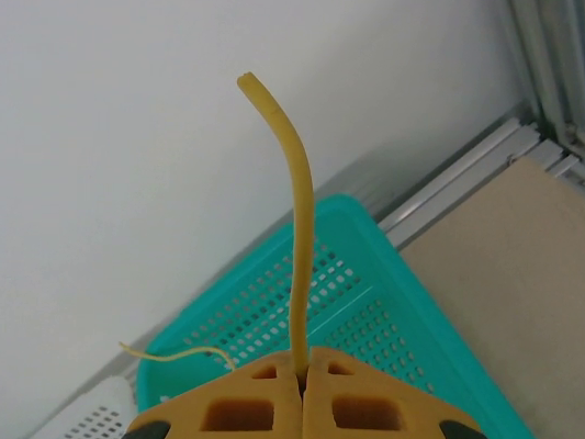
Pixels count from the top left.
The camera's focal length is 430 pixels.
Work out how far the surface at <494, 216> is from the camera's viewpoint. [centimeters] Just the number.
39.7
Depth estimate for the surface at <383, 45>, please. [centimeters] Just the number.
39.3
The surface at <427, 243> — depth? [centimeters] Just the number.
42.0
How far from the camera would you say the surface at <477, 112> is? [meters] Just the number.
0.483
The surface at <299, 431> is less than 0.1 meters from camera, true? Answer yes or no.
yes
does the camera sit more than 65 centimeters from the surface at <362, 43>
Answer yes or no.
no
